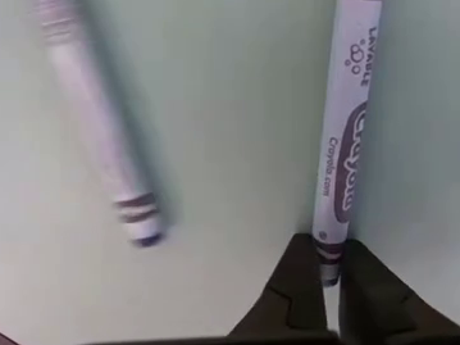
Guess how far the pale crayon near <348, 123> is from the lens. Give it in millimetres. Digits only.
79

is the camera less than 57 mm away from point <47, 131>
No.

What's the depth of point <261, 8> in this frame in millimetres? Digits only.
85

